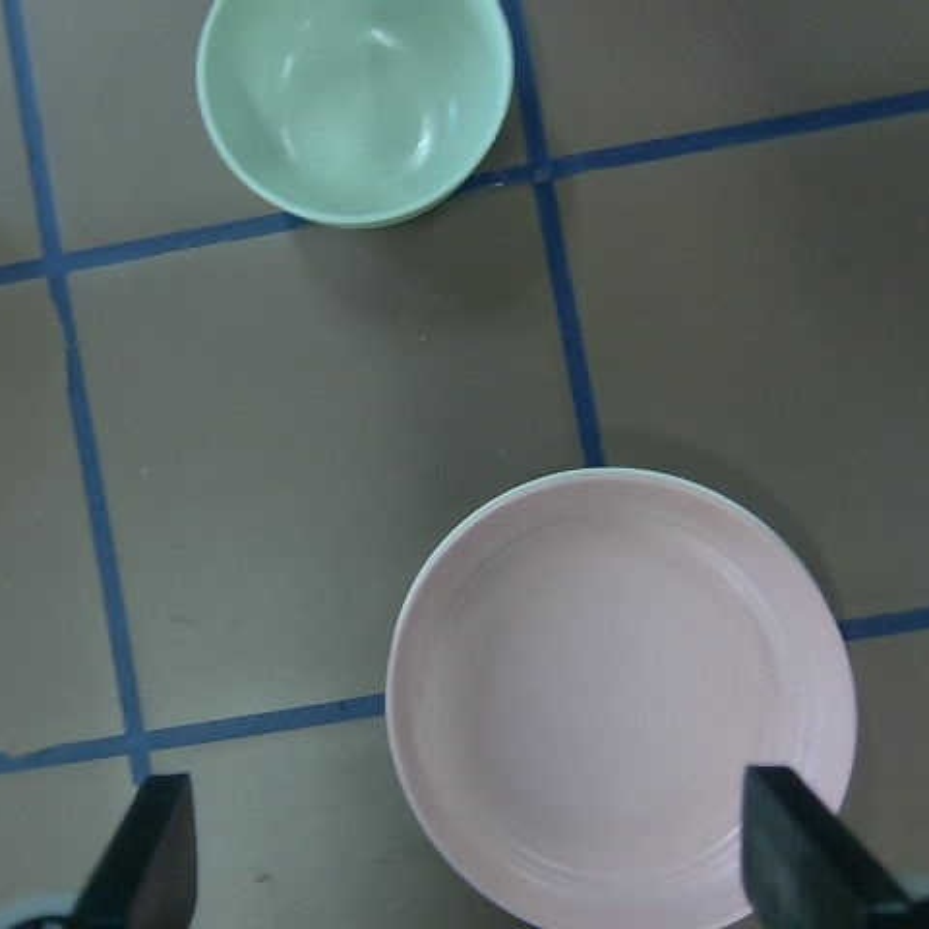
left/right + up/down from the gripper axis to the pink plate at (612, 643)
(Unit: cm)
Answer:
It's 9.1 centimetres right and 5.3 centimetres down.
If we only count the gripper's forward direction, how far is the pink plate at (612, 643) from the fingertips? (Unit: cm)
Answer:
Around 25.7 centimetres to go.
